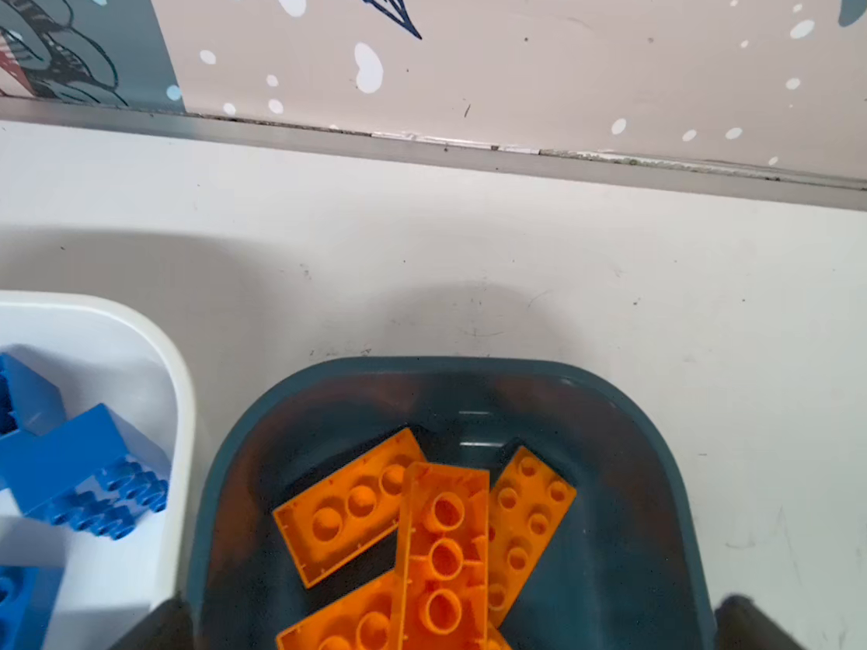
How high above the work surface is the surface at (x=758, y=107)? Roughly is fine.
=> 1 inch.
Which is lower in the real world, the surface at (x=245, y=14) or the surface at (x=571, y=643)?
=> The surface at (x=571, y=643).
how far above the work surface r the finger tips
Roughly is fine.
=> 5 inches.
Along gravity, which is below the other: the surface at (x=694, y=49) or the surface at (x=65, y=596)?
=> The surface at (x=65, y=596).
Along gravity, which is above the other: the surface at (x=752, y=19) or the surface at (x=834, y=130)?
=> The surface at (x=752, y=19).
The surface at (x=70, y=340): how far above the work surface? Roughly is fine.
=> 2 inches.
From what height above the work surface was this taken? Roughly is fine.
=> 10 inches.
